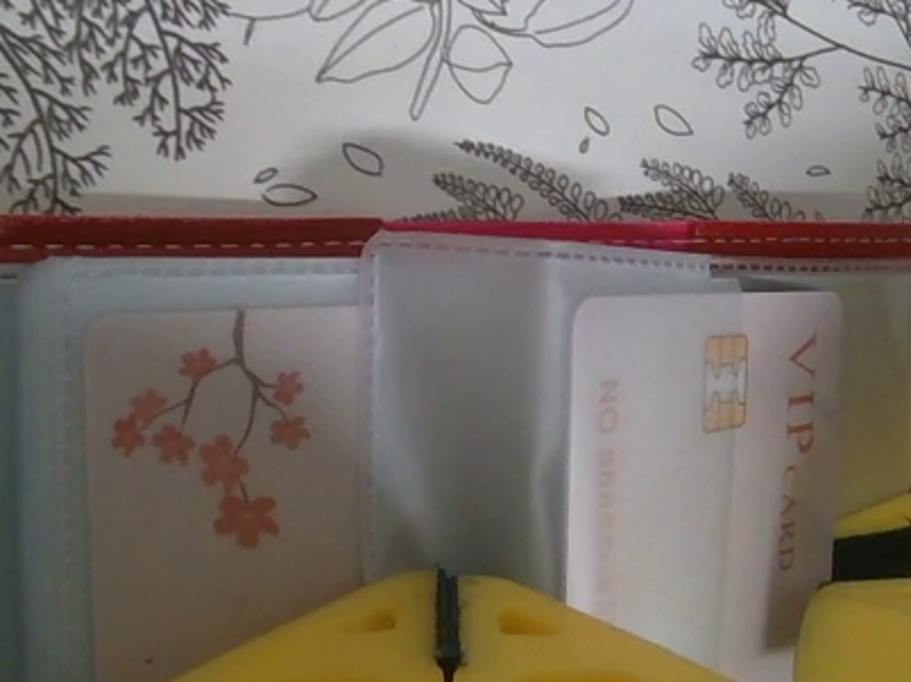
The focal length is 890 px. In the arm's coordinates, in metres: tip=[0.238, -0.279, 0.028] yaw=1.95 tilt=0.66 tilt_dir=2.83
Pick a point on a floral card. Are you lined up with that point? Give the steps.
Floral card: at (218, 411)
Going straight down, the gripper lands at: (390, 586)
Gap right in the picture: about -0.023 m
Gap up in the picture: about 0.023 m
Picture right, in the arm's axes = (cos(yaw), sin(yaw)) = (cos(1.95), sin(1.95)) = (-0.370, 0.929)
Picture up, in the arm's axes = (-sin(yaw), cos(yaw)) = (-0.929, -0.370)
Move = gap right * picture right + gap up * picture up = -0.023 * (-0.370, 0.929) + 0.023 * (-0.929, -0.370) = (-0.013, -0.030) m
New position = tip + move = (0.238, -0.279) + (-0.013, -0.030) = (0.225, -0.309) m
Distance to move = sqrt((-0.013)^2 + (-0.030)^2) = 0.033 m
Lined up (within 0.02 m)? 0.033 >= 0.02, so no
